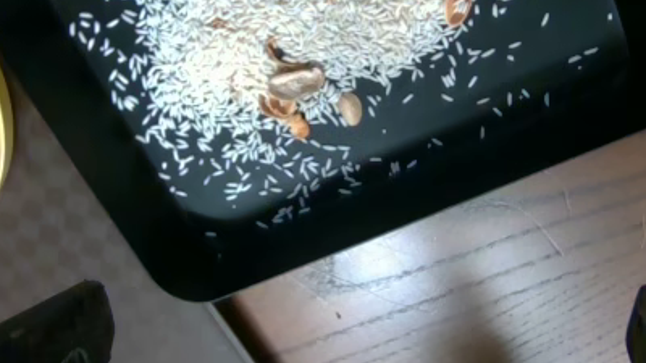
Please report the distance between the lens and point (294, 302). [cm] 32.2 cm, roughly.
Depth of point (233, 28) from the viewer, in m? 0.251 m, roughly.
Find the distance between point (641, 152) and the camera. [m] That's 0.262 m.
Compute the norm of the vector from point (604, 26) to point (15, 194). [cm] I get 32.5 cm.
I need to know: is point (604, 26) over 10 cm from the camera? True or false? true
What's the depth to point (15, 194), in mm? Estimated at 307 mm.
